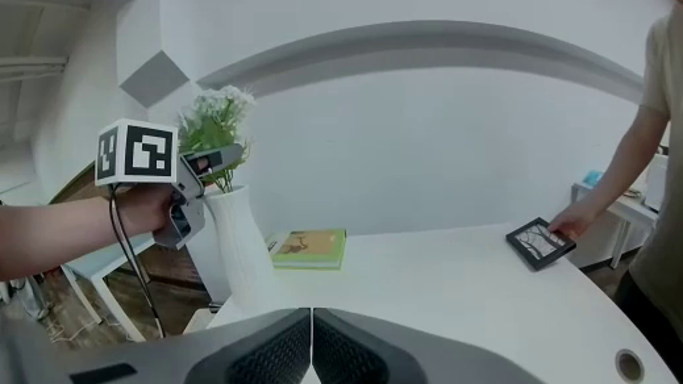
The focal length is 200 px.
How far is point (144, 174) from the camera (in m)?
0.16
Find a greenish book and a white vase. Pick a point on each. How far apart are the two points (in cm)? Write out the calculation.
Greenish book: at (315, 249), depth ≈ 50.9 cm
White vase: at (248, 267), depth ≈ 33.2 cm
Offset in the image plane ≈ 11.8 cm
Depth offset = 50.9 − 33.2 = 17.7 cm
Distance = √(offset in the image plane² + depth offset²) = √(11.8² + 17.7²) = 21.3 cm
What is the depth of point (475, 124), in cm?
73.0
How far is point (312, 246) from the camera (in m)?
0.53
